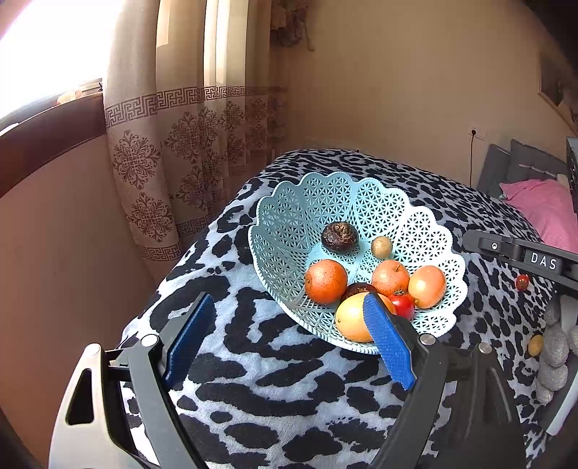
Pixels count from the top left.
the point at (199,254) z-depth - 0.22 meters
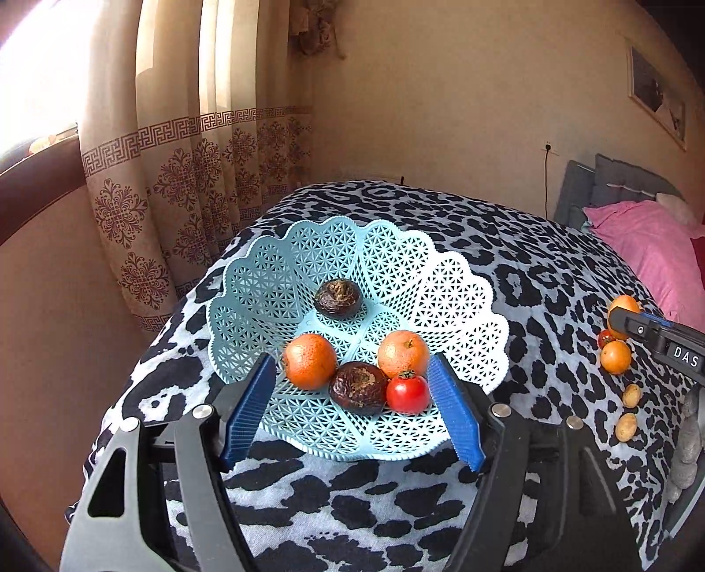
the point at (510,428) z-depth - 0.06 meters
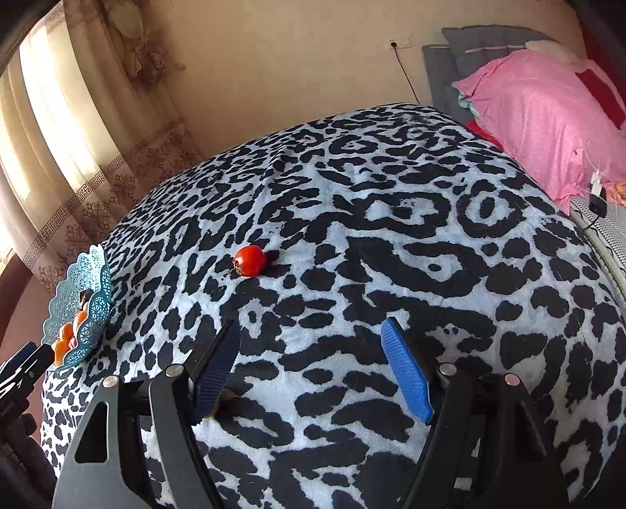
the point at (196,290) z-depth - 0.22 meters
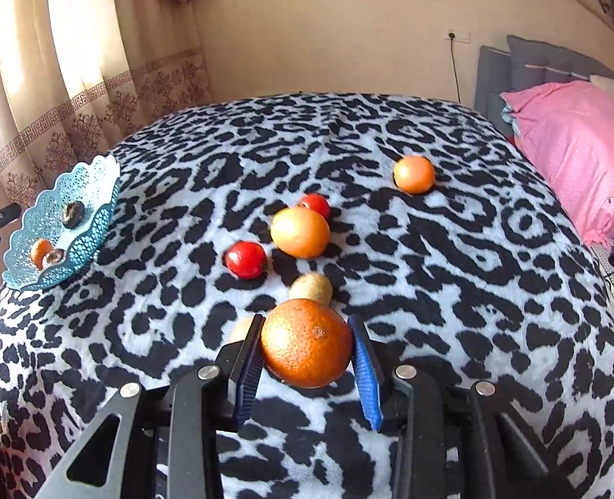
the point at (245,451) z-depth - 0.12 meters
